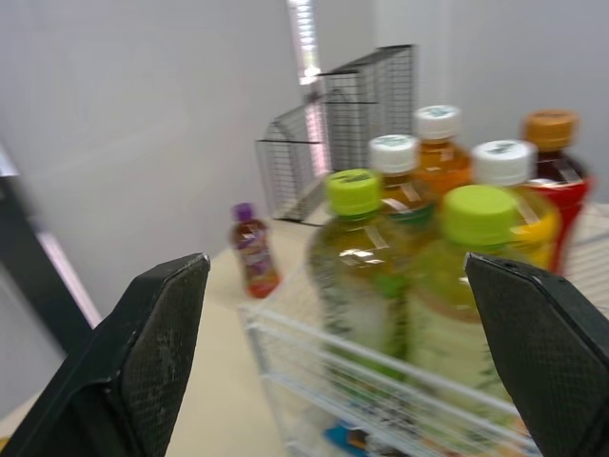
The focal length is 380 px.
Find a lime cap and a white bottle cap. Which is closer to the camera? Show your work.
Lime cap: pixel (354, 189), depth ≈ 19.5 cm
White bottle cap: pixel (394, 152), depth ≈ 23.7 cm
Comparison: 19.5 < 23.7
Answer: lime cap
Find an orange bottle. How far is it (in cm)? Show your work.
Location: (444, 161)
Edge pixels: (441, 105), (443, 194)
Size in pixels = √((443 - 441)² + (194 - 105)²) = 89 px
Real size ≈ 6.7 cm
Depth = focal length · real size / size in pixels = 380 · 6.7 / 89 = 28.6 cm
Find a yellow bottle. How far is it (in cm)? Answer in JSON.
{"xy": [504, 162], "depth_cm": 20.2}
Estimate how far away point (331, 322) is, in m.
0.24
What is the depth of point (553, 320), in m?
0.07
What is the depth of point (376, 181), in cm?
19.7
